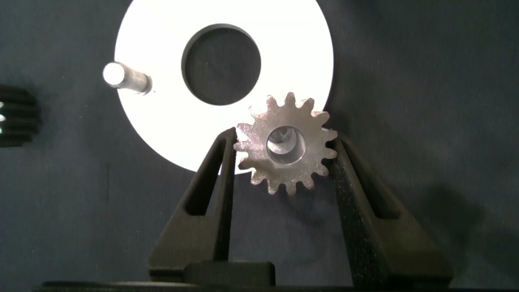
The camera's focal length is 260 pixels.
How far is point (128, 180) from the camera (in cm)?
17.7
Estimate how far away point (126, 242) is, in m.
0.180
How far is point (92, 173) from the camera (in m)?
0.179
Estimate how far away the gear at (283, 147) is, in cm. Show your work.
Actual size ≈ 3.8 cm
Endpoints: (251, 178), (323, 112)
Apparent size = sqrt((323 - 251)^2 + (178 - 112)^2) = 98 px
Depth = focal length * actual size / apparent size = 260 * 3.8 / 98 = 10.1 cm
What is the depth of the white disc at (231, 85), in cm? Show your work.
Actual size ≈ 10.9 cm
Endpoints: (152, 85), (330, 85)
Apparent size = 330 - 152 = 178 px
Depth = focal length * actual size / apparent size = 260 * 10.9 / 178 = 15.9 cm
